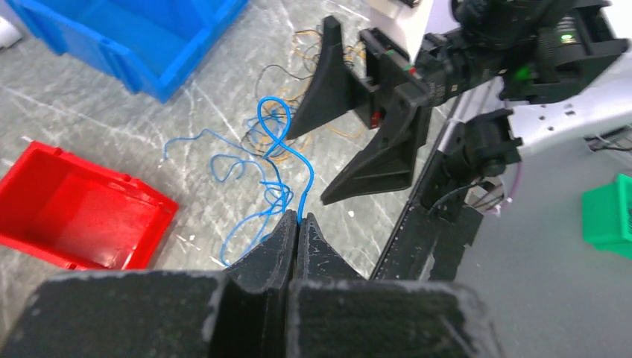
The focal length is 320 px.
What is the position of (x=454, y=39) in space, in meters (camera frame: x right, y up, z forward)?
(0.115, 0.117, 0.264)

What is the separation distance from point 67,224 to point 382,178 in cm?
42.9

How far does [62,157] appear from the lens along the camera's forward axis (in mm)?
389

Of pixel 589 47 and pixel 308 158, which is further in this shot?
pixel 308 158

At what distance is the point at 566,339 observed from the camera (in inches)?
20.42

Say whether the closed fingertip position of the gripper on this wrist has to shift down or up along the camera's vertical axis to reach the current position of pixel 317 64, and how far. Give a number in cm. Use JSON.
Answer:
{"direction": "up", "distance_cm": 12.5}

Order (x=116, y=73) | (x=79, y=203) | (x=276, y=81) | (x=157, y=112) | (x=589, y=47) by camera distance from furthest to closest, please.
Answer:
(x=276, y=81)
(x=157, y=112)
(x=116, y=73)
(x=79, y=203)
(x=589, y=47)

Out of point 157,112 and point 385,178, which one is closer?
point 385,178

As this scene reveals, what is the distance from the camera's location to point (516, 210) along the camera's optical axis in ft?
1.92

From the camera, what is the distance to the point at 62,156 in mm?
390

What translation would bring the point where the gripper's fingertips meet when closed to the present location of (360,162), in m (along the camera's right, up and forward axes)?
(0.041, 0.032, 0.103)

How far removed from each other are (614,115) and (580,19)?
182 mm

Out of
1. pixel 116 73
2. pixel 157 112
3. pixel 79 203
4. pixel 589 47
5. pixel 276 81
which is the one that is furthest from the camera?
pixel 276 81

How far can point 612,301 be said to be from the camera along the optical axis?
560 millimetres

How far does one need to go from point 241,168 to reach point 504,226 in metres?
0.47

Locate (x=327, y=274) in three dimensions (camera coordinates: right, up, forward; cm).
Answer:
(0.3, -2.3, 7.9)

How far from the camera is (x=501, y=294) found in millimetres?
522

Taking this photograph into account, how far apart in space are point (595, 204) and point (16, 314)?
3.027ft

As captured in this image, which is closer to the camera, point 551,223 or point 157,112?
point 157,112

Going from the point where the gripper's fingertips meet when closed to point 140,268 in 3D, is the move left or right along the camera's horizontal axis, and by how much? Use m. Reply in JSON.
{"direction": "left", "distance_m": 0.216}

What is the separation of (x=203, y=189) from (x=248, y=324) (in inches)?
18.43

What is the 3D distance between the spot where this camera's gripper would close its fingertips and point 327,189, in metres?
0.13

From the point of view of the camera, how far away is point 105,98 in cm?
50.7

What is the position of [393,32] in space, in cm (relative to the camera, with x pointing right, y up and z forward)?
(5.6, 10.6, 22.9)

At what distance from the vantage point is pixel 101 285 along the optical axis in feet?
0.11

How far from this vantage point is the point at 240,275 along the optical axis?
78mm

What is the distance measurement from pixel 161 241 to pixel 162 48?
33.5 centimetres
